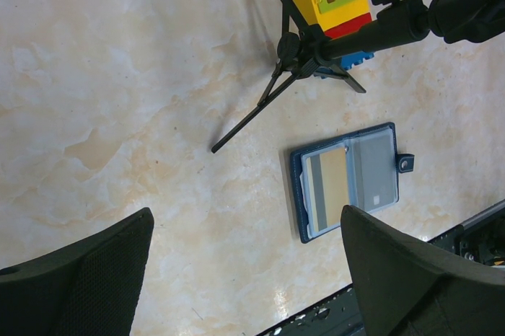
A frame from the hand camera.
Straight-line distance, gripper fingertips to the black tripod at (472, 21)?
[1] 1.1 inches
[2] 10.5 inches
[3] 5.0 inches
[4] 2.4 inches
-> [3]
to reach the card holder at (346, 167) do the jaws go right?
[1] Yes
[2] No
-> [1]
How much more forward travel do the fingers need to be level with the card holder at (346, 167)?
[1] 8.5 inches
[2] 5.9 inches
-> [2]
